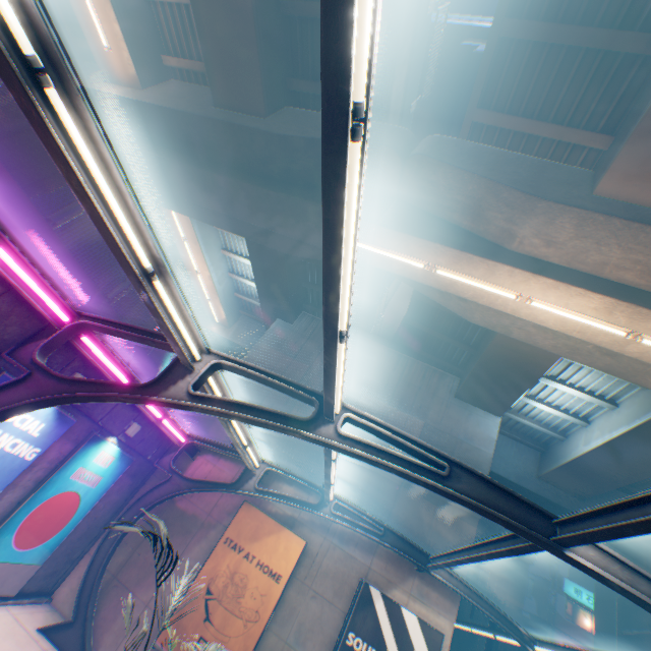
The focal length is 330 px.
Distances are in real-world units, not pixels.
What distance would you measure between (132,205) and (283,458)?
39.5ft

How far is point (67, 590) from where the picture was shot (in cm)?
1099

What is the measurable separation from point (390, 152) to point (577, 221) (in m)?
4.89

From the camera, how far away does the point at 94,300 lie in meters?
8.28

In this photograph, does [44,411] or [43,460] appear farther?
[43,460]

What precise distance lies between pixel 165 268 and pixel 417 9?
32.3 feet

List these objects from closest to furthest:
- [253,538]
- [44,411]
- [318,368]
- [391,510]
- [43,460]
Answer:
[44,411], [43,460], [253,538], [391,510], [318,368]

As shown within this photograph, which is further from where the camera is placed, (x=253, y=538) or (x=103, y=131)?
(x=103, y=131)

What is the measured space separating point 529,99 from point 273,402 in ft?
45.8

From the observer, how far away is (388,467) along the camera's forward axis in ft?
16.9

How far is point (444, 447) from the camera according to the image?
13992mm

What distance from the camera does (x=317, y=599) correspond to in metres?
10.9

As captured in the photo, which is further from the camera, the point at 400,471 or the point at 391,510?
the point at 391,510

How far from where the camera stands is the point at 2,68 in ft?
8.75

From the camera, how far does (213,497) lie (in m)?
12.8

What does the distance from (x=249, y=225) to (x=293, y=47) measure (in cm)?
574

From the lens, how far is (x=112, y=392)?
596cm

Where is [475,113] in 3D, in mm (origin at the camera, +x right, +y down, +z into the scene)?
(4019, -5681, 8719)

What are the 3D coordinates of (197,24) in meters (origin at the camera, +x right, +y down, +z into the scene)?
(-3.61, -8.51, 9.21)

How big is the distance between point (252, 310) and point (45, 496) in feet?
49.7

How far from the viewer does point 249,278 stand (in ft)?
65.0

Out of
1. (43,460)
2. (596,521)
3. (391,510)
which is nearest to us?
(596,521)

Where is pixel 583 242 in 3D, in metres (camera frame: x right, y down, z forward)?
(5.92, -1.90, 7.47)
